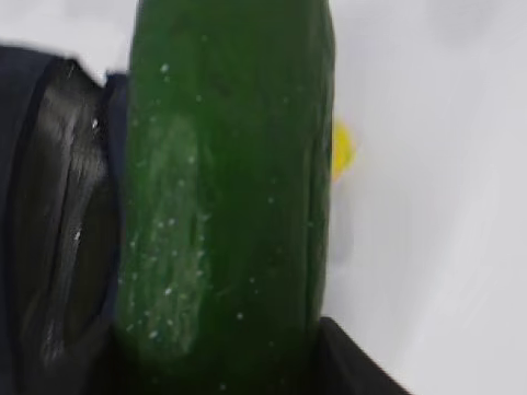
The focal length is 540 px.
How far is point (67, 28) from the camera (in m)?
0.497
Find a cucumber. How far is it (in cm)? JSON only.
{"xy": [221, 272], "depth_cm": 9.6}
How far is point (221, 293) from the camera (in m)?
0.096
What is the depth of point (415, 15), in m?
0.401
